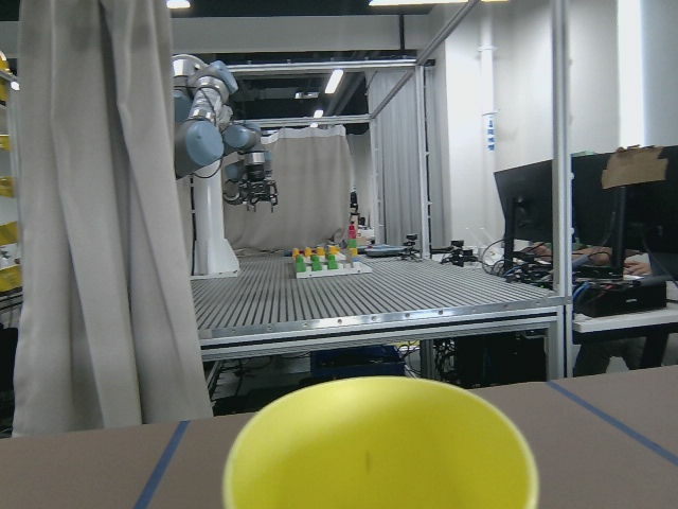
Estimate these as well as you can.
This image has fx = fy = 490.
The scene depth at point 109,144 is 83.1 centimeters.
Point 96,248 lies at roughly 81.9 centimeters from the camera.
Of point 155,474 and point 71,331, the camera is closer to point 155,474.
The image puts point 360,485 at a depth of 16.2 centimeters.
